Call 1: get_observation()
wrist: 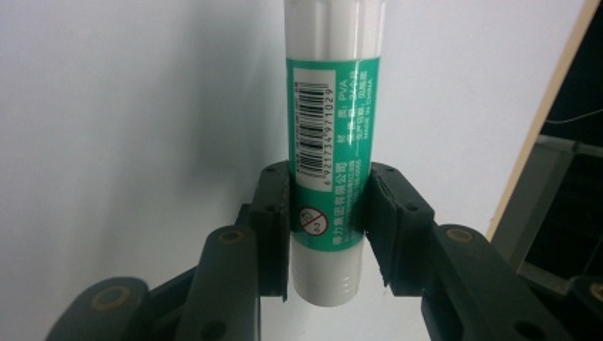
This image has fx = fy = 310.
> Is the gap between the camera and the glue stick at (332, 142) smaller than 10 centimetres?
Yes
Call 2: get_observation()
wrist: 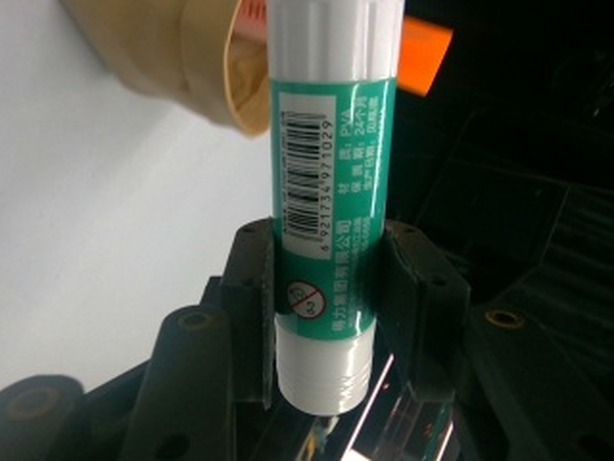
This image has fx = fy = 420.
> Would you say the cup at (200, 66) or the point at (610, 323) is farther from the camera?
point at (610, 323)
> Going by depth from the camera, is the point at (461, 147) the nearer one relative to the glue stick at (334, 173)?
No
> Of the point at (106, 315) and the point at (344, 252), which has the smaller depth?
point at (344, 252)
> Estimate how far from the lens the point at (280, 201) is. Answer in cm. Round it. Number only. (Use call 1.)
8
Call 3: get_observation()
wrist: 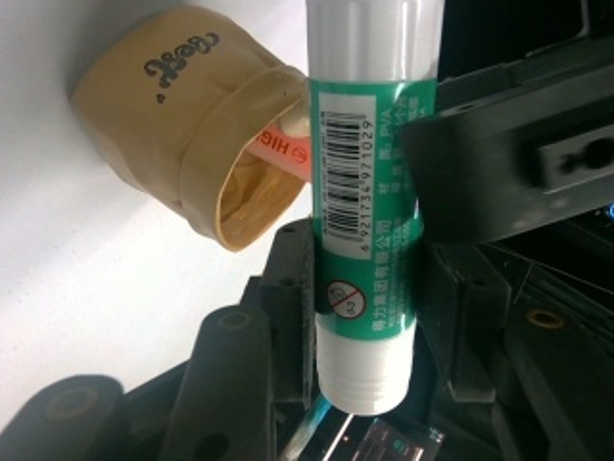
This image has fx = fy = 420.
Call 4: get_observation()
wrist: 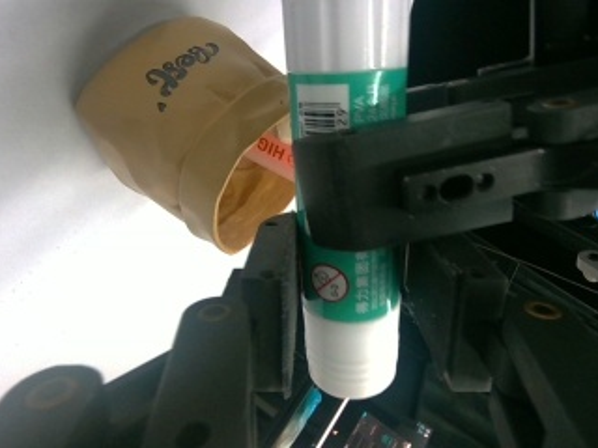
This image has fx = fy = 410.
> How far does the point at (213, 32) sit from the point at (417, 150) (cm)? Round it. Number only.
14
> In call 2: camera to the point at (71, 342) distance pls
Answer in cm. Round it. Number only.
23
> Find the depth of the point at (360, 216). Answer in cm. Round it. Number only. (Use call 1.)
9
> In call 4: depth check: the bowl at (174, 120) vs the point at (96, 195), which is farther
point at (96, 195)
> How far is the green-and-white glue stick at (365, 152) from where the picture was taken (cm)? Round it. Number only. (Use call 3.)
8
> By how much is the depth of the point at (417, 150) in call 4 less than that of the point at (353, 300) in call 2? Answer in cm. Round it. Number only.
4
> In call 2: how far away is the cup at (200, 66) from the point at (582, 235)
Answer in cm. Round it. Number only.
237
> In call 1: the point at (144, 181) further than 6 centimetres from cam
Yes
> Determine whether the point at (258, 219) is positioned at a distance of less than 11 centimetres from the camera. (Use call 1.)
Yes
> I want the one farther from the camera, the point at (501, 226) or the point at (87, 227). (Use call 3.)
point at (87, 227)
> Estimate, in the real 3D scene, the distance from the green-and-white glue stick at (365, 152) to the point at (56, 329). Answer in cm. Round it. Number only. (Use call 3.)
22
